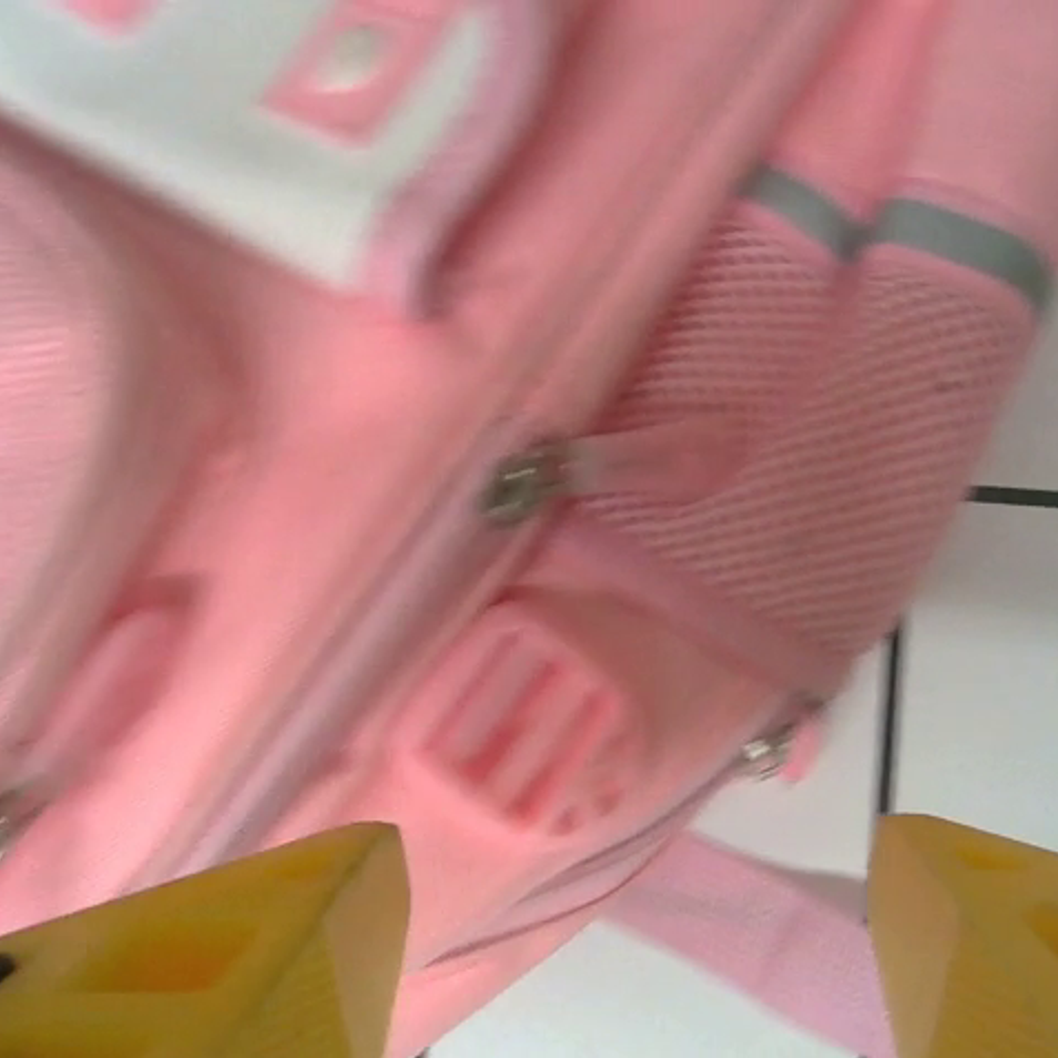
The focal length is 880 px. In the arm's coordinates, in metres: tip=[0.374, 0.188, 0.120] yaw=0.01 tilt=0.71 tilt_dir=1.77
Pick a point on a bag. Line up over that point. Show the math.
Bag: at (453, 409)
Where the gripper would land: (699, 816)
Gap right in the picture ≈ -0.033 m
Gap up in the picture ≈ 0.066 m
Picture right, in the arm's axes = (cos(yaw), sin(yaw)) = (cos(0.01), sin(0.01)) = (1.000, 0.010)
Picture up, in the arm's axes = (-sin(yaw), cos(yaw)) = (-0.010, 1.000)
Move = gap right · picture right + gap up · picture up = -0.033 · (1.000, 0.010) + 0.066 · (-0.010, 1.000) = (-0.034, 0.066) m
Target = tip + move = (0.374, 0.188) + (-0.034, 0.066) = (0.340, 0.254) m
Length of the move = √((-0.034)² + 0.066²) = 0.074 m
Lined up to begin with (within 0.02 m)? 0.074 ≥ 0.02, so no
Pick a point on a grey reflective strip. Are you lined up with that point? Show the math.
Grey reflective strip: at (784, 194)
Where the gripper would land: (699, 816)
Gap right in the picture ≈ 0.022 m
Gap up in the picture ≈ 0.113 m
Picture right, in the arm's axes = (cos(yaw), sin(yaw)) = (cos(0.01), sin(0.01)) = (1.000, 0.010)
Picture up, in the arm's axes = (-sin(yaw), cos(yaw)) = (-0.010, 1.000)
Move = gap right · picture right + gap up · picture up = 0.022 · (1.000, 0.010) + 0.113 · (-0.010, 1.000) = (0.021, 0.113) m
Target = tip + move = (0.374, 0.188) + (0.021, 0.113) = (0.395, 0.301) m
Length of the move = √(0.021² + 0.113²) = 0.115 m
Lined up (within 0.02 m)? 0.115 ≥ 0.02, so no
